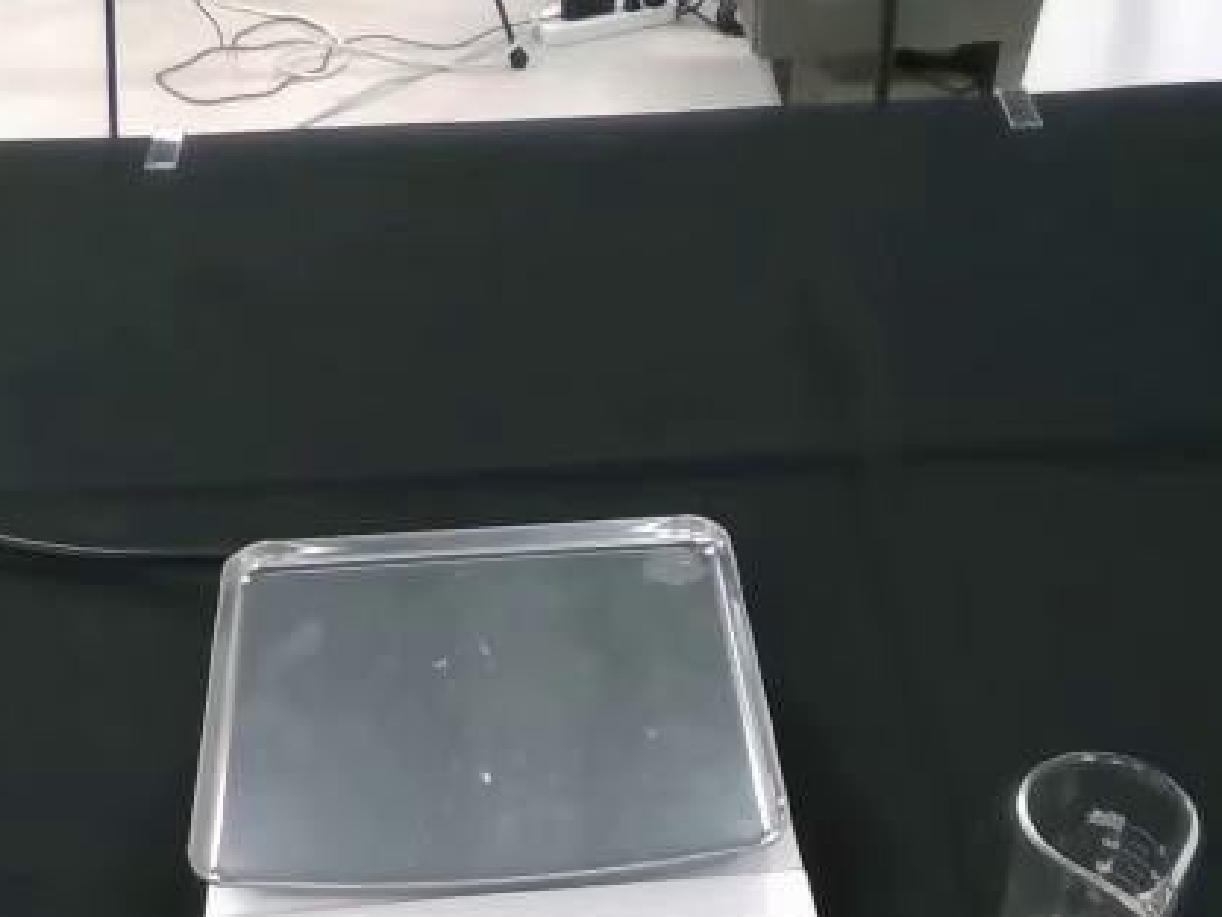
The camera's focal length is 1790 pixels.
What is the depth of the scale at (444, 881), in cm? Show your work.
Physical span: about 18.2 cm
Endpoints: (207, 895), (796, 861)
Span in the image = sqrt((796 - 207)^2 + (895 - 861)^2) = 590 px
Depth = focal length * physical span / span in the image = 1790 * 18.2 / 590 = 55.2 cm
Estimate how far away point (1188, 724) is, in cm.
67.8
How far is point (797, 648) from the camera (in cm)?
70.9
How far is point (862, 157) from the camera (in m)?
1.011
